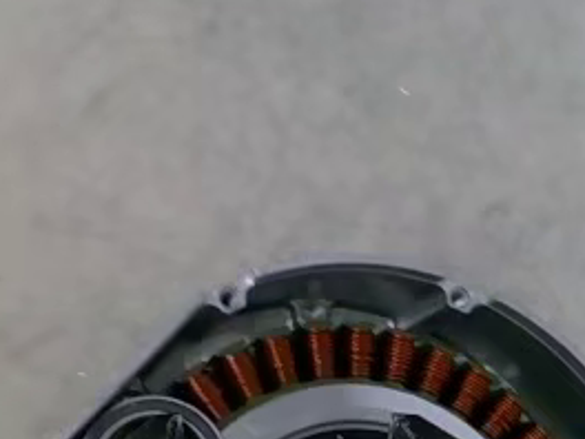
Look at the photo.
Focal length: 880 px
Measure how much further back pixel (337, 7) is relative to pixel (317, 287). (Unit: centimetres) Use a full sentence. Pixel (337, 7) is more remote from the camera than pixel (317, 287) by 4.6 cm.
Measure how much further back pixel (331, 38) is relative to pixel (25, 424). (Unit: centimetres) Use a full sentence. Pixel (331, 38) is more remote from the camera than pixel (25, 424) by 4.1 cm.
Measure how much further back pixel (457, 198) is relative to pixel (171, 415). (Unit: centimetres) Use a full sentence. Pixel (457, 198) is more remote from the camera than pixel (171, 415) by 5.5 cm.
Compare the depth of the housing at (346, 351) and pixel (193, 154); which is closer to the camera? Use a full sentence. Comparing the housing at (346, 351) with pixel (193, 154), the nearer to the camera is the housing at (346, 351).
